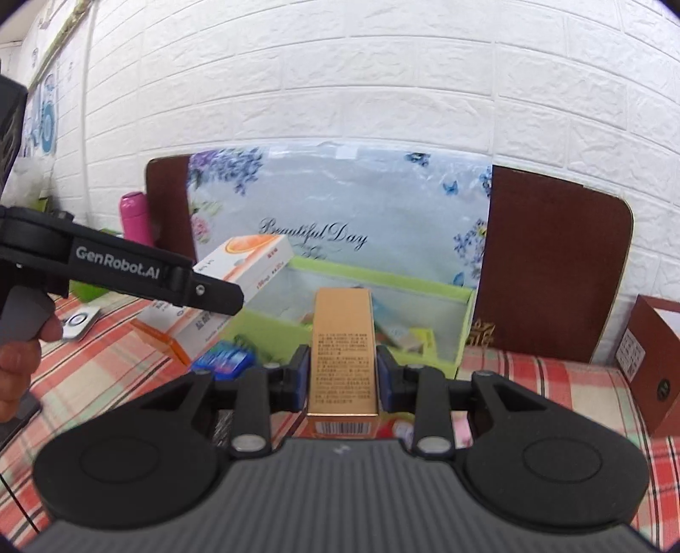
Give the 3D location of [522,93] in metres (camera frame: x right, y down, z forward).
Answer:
(0.225, -0.225, 0.295)

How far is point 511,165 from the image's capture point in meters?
0.34

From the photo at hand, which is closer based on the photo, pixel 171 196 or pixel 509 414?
pixel 509 414

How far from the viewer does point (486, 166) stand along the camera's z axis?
336 millimetres

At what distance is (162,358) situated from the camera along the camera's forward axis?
37.0 centimetres

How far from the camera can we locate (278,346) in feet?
1.04

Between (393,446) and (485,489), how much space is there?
2.1cm

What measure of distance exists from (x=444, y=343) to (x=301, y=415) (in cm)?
21.1

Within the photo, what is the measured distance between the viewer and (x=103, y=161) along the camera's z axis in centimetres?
62.8

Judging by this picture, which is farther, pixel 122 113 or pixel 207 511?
pixel 122 113

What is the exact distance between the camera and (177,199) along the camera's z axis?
1.743ft

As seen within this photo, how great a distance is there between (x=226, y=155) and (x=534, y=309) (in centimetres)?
50.9

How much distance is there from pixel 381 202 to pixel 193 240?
360mm

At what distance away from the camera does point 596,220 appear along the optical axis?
0.29 meters

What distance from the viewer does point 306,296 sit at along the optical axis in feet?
1.57

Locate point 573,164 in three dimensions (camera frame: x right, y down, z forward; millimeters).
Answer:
(295, -140, 301)

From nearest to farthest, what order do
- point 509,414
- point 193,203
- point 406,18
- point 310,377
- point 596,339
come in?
1. point 509,414
2. point 310,377
3. point 406,18
4. point 596,339
5. point 193,203

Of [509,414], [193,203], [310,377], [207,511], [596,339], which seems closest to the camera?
[207,511]

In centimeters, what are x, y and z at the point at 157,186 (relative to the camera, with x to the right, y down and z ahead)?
(-37.5, -18.0, 55.0)

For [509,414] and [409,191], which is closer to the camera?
[509,414]

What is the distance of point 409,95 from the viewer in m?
0.35

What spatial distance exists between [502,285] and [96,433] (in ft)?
1.37

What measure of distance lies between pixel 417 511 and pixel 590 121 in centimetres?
44.6
